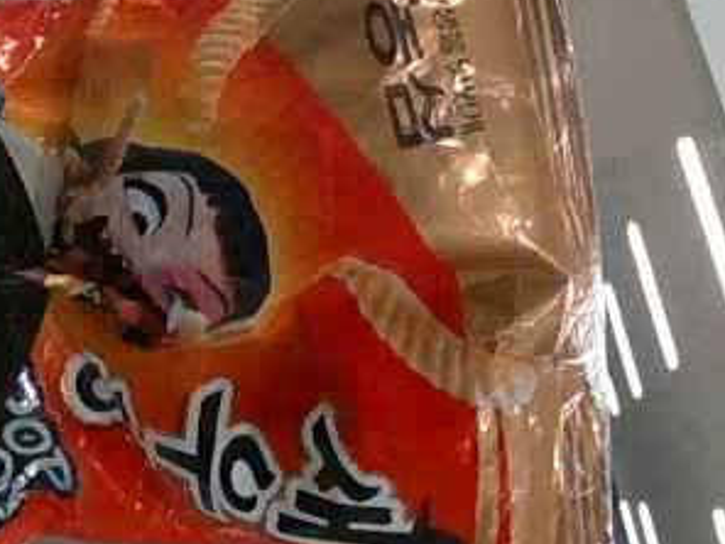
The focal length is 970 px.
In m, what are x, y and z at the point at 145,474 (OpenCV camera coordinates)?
(-0.047, 0.044, 0.211)

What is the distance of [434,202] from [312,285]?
2.6cm

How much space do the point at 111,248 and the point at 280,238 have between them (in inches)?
1.30

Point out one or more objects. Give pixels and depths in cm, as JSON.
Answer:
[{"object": "orange-and-brown snack bag", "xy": [312, 302], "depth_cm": 17.0}]

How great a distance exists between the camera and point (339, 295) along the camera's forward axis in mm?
169

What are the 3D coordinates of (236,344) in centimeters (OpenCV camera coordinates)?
(-2.4, 1.3, 18.1)

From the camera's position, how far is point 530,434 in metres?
0.171

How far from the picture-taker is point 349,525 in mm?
183

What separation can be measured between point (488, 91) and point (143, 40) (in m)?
0.064

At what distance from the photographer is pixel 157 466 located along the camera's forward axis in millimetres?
200

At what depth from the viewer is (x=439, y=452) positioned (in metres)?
0.172

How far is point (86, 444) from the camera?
0.210 meters

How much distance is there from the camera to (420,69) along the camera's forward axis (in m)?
0.158

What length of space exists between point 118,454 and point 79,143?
0.228 feet

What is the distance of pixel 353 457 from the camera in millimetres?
179
